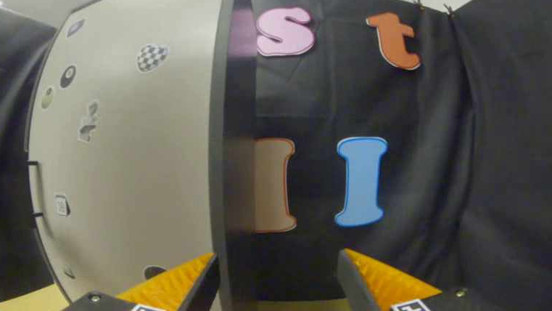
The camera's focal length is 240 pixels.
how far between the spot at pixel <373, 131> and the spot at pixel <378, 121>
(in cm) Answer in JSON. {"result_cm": 4.0}
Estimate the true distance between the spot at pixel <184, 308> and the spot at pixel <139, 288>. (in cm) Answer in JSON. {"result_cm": 3.0}
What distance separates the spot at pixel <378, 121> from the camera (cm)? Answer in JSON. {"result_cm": 69.8}
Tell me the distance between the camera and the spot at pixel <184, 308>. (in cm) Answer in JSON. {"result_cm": 7.9}
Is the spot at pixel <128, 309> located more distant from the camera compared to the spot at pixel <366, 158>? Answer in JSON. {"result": false}
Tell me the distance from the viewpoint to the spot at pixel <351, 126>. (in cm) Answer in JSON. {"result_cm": 69.5}
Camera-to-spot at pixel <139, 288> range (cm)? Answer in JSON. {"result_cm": 8.8}
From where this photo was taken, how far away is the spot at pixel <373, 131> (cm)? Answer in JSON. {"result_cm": 69.8}
